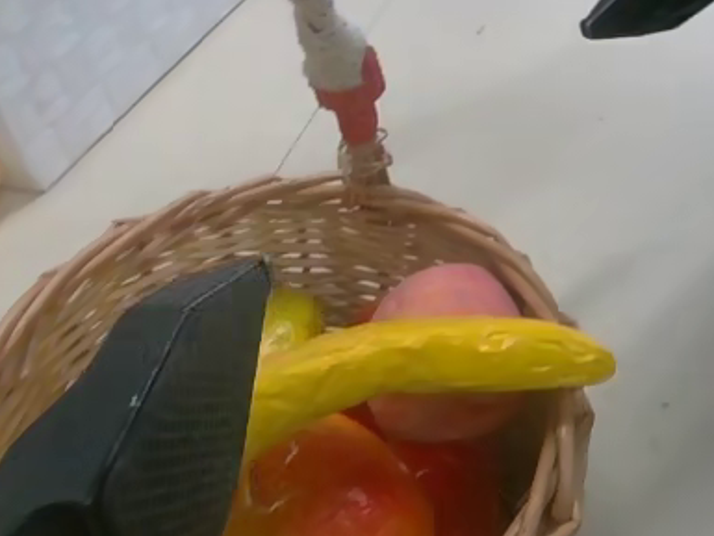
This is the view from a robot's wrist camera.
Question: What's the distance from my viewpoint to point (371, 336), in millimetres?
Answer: Looks like 198 millimetres.

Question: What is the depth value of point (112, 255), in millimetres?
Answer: That's 287 millimetres.

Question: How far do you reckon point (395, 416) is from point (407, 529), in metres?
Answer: Around 0.034 metres, point to point.

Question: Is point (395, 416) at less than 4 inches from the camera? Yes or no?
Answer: no

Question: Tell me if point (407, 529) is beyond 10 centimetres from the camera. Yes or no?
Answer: yes

